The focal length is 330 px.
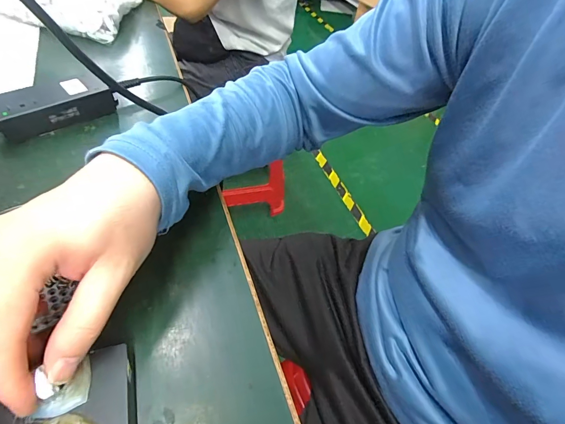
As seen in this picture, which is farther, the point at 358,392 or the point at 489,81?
the point at 358,392

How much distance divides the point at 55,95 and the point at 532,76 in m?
0.415

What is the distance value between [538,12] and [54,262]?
0.291m

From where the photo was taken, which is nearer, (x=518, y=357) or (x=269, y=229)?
(x=518, y=357)

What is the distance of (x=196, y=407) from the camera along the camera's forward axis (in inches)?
7.81

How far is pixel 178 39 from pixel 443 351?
0.945m

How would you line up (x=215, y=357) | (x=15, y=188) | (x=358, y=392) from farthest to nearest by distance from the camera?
(x=358, y=392)
(x=15, y=188)
(x=215, y=357)

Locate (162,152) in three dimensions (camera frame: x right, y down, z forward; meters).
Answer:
(-0.079, -0.039, 0.208)

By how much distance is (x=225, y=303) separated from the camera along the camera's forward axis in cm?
24.5

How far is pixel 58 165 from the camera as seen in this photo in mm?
309

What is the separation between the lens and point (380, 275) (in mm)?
396

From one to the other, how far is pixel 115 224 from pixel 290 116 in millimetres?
213

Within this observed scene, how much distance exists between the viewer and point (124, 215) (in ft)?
0.586

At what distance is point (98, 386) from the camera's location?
178mm

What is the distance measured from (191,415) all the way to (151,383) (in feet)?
0.104

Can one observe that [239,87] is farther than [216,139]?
Yes

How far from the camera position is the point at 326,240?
52.2 cm

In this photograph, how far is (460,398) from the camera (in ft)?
0.928

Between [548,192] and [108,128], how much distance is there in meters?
0.400

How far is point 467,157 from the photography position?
0.849ft

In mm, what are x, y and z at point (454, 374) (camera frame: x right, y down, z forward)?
(145, 138, 285)

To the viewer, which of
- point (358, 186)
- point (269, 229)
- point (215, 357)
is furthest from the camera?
point (358, 186)

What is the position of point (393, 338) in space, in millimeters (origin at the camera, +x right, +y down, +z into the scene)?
(110, 126, 333)
